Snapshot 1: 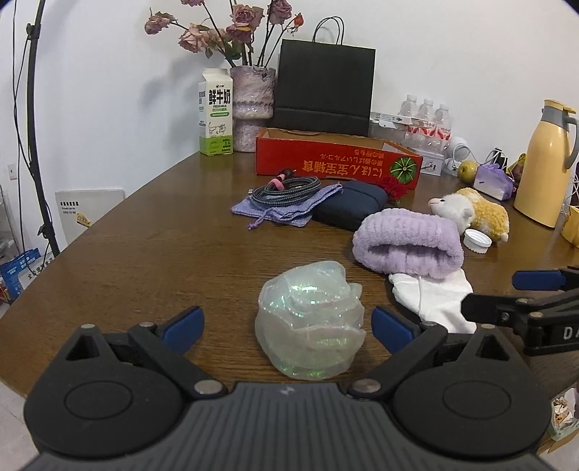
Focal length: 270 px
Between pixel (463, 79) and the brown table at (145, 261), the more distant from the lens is pixel (463, 79).
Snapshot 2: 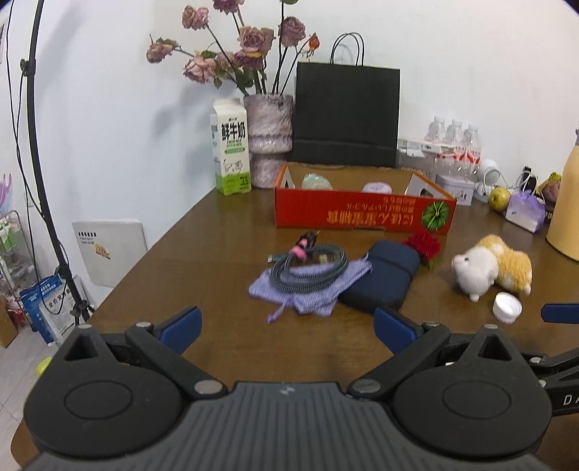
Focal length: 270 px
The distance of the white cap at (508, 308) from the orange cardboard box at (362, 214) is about 277 mm.
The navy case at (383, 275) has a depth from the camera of 285 mm.
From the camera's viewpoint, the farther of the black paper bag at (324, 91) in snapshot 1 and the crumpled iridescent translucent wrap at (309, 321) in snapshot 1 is the black paper bag.
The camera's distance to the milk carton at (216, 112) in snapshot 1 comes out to 605 mm.
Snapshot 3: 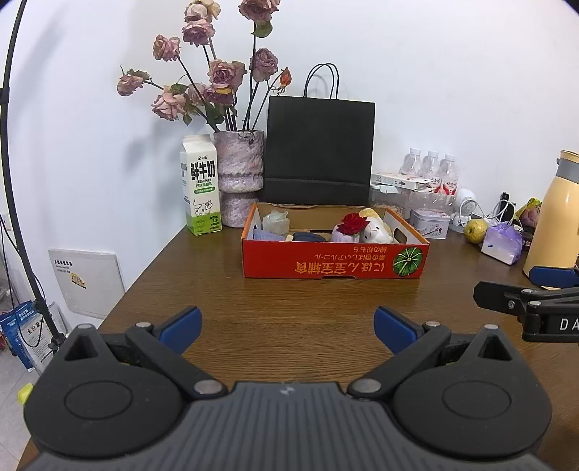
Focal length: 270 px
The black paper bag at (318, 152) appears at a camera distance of 606 mm.
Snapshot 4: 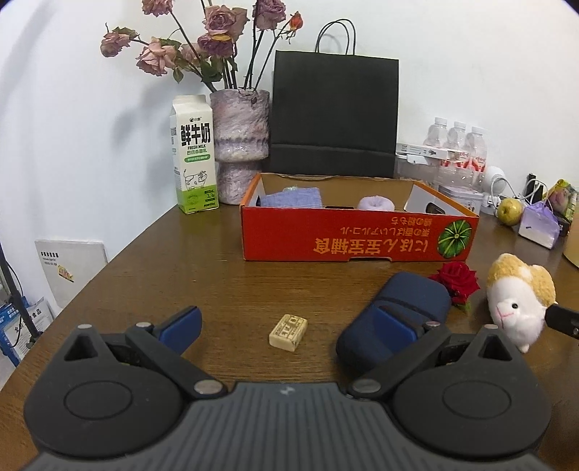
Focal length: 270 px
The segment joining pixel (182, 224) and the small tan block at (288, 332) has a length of 331 mm.
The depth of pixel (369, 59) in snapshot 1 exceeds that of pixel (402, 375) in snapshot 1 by 502 mm.
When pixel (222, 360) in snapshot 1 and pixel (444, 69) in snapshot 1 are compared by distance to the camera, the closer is pixel (222, 360) in snapshot 1.
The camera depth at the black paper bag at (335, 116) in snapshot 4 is 483 mm.
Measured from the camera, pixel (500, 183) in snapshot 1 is 542 mm away.
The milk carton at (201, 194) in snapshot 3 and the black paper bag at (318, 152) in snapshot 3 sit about 289 mm from each other.
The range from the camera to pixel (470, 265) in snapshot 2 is 277 mm.
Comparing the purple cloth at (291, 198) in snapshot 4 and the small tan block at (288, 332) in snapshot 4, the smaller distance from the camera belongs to the small tan block.
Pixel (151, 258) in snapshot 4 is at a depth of 339 mm.
